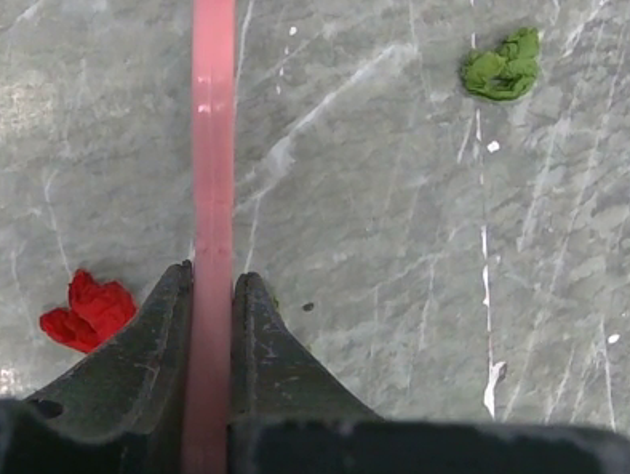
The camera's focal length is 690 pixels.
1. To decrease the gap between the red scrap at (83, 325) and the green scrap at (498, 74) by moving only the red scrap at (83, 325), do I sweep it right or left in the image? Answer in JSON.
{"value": "right"}
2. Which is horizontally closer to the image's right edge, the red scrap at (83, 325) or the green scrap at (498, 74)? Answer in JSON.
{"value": "the green scrap"}
